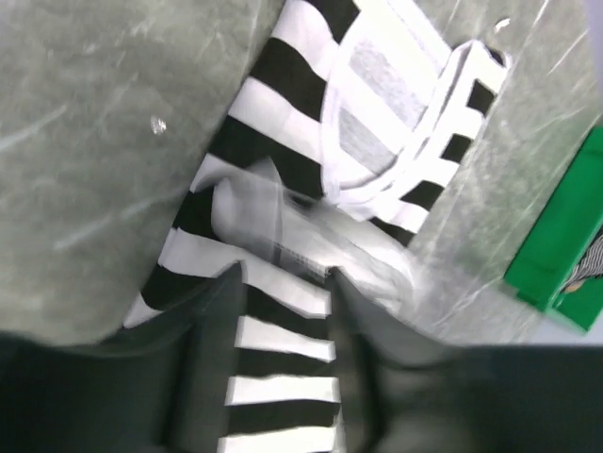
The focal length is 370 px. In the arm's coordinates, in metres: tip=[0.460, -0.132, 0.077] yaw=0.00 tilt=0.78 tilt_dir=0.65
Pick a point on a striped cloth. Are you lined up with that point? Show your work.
Striped cloth: pixel (356, 112)
Spot straight below the gripper: (230, 232)
Offset right in the picture ≈ 0.091 m
Offset up in the picture ≈ 0.050 m
Picture right, in the arm's axes = (cos(yaw), sin(yaw)) = (cos(0.00), sin(0.00)) = (1.000, 0.000)
Picture up, in the arm's axes = (-sin(yaw), cos(yaw)) = (0.000, 1.000)
Move = offset right · picture right + offset up · picture up = 0.091 · (1.000, 0.000) + 0.050 · (0.000, 1.000) = (0.091, 0.050) m
Target = tip + move = (0.460, -0.132) + (0.091, 0.050) = (0.551, -0.082) m
Length of the move = √(0.091² + 0.050²) = 0.104 m
Lined up (within 0.02 m)? 0.104 ≥ 0.02, so no
